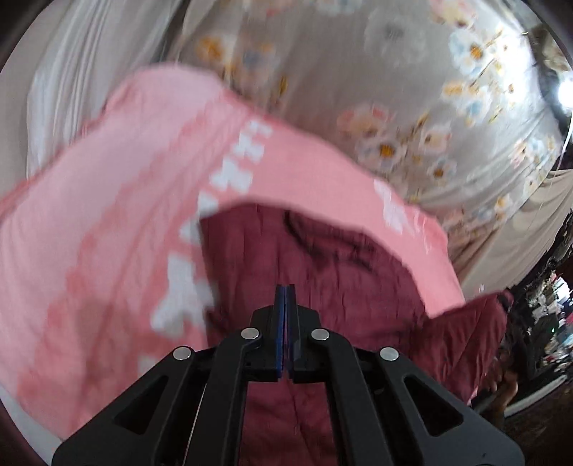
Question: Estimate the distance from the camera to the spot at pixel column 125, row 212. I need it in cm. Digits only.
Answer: 28

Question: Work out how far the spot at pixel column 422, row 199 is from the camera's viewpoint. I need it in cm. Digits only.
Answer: 96

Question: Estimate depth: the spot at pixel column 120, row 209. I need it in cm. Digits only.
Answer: 28

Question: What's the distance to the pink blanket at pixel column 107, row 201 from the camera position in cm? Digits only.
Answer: 27

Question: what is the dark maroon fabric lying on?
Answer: It's lying on a pink surface with a white pattern.

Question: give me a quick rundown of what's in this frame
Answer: A wide-angle view from above shows a rumpled dark red cloth on a pink and white patterned surface, with a black gripper in the foreground.

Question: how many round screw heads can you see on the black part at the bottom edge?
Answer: Four screw heads

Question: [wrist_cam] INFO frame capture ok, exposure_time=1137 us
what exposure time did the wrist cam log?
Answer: The wrist cam logged an exposure time of 1137 us.

